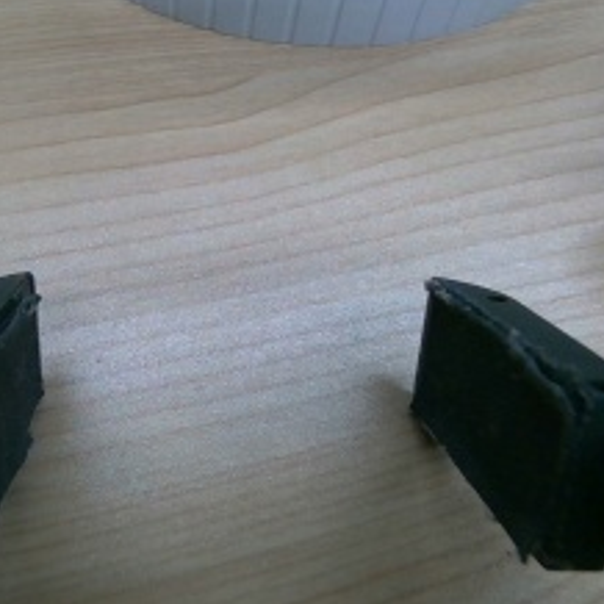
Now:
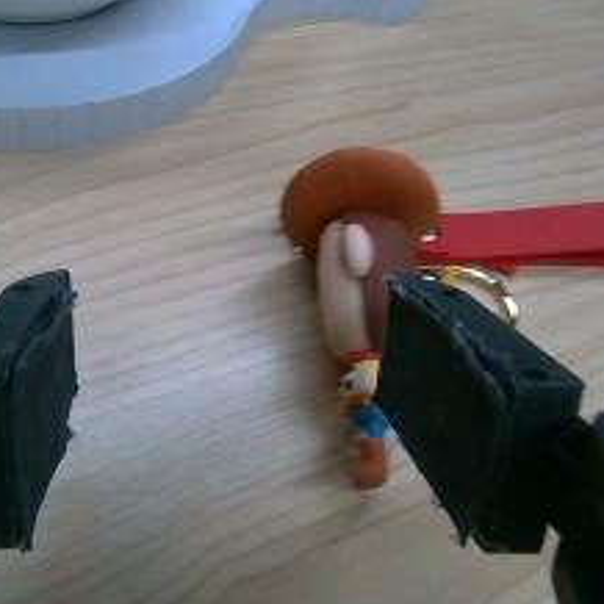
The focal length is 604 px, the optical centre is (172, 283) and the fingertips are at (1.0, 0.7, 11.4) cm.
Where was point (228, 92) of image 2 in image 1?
out of view
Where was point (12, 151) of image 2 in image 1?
[318, 45]
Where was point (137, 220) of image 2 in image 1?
[476, 134]
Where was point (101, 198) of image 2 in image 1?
[428, 105]
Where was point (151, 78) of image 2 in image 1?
out of view
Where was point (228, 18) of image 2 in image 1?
out of view
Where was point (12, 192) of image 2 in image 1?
[324, 93]
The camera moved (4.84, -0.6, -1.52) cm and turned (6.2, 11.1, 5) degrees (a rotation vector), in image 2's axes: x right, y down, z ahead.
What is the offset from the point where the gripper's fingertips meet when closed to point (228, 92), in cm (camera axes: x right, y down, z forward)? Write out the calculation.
Match in image 1: out of view, so can't triangulate
Estimated depth: about 20.5 cm
Right of the camera = (x - centre x) * depth / focal length = (228 - 172) * 20.5 / 604 = 1.9 cm
Down from the camera = (y - centre y) * depth / focal length = (92 - 283) * 20.5 / 604 = -6.5 cm
From the fingertips = (right, down, depth) - fingertips = (1.9, -6.5, 20.5) - (1.0, 0.7, 11.4) = (0.9, -7.2, 9.1) cm
Between the fingers? no
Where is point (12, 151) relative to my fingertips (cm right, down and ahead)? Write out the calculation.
Match in image 1: (318, 45)
Lens distortion: small
With the camera's turn undone = (318, 45) rotated by (-6.2, -11.1, -5) degrees = (178, 116)
Shift in x = 178 - 12 = 166 px
Pixels from centre = 178 - 172 = 6 px
Depth = (focal length * move right - pixels from centre * move ahead) / shift = (604 * 4.84 - 6 * (-1.52)) / 166 = (2923.36 - (-9.12)) / 166 = 2932.48 / 166 = 17.7 cm
Right of the camera = (x - centre x) * depth / focal length = (12 - 172) * 17.7 / 604 = -4.7 cm
Down from the camera = (y - centre y) * depth / focal length = (151 - 283) * 17.7 / 604 = -3.9 cm
From the fingertips = (right, down, depth) - fingertips = (-4.7, -3.9, 17.7) - (1.0, 0.7, 11.4) = (-5.7, -4.6, 6.3) cm
Between the fingers? no
